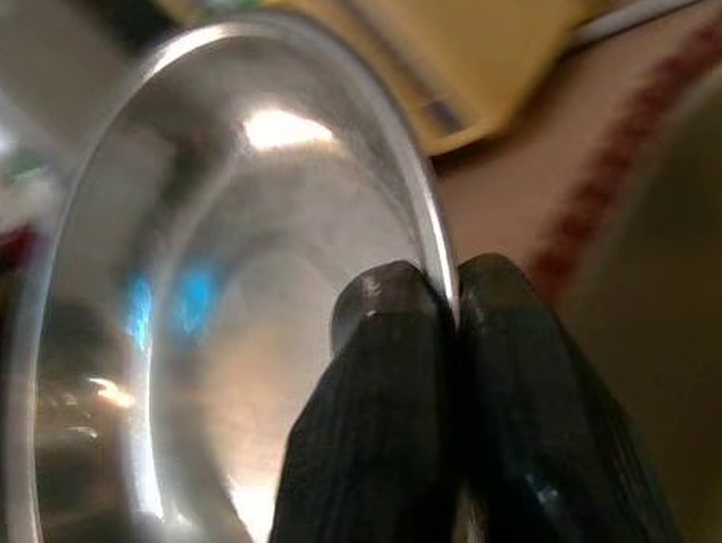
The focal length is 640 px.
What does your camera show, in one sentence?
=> A gripper with dark fingers is holding a shiny metal bowl by its rim, with a blurred yellow object in the background.
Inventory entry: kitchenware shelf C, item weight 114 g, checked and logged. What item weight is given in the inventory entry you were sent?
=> The item weight is given as 114 g.
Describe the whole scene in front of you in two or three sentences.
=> Two dark gripper fingers are pinching the rim of a shiny, silver-coloured metal bowl, which is tilted and reflects bright lights and a patch of blue. Behind it is a blurry yellow object, and to the right is a pinkish-brown surface with a dark red band running diagonally.
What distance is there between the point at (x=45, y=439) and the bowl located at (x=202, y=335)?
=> around 2.2in
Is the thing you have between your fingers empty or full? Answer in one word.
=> Empty
